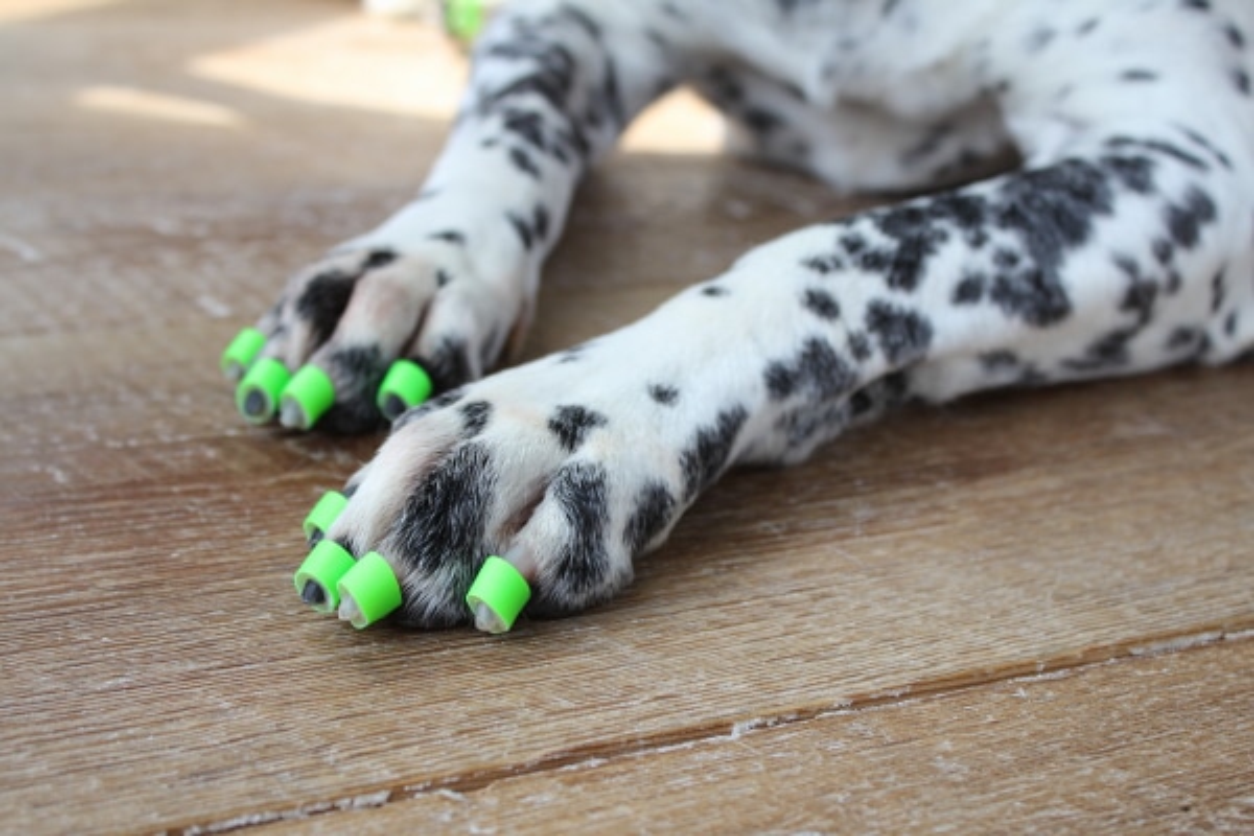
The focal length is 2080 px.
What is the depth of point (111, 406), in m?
0.450
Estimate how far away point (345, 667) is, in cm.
35.3
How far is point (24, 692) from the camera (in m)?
0.343
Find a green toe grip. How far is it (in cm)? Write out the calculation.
Pixel: (498, 594)
Opposite edges: (496, 556), (498, 632)
Apparent size = √((498 − 496)² + (632 − 556)²) = 76 px
True size ≈ 1.3 cm
Depth = focal length × true size ÷ apparent size = 2080 × 1.3 ÷ 76 = 35.6 cm
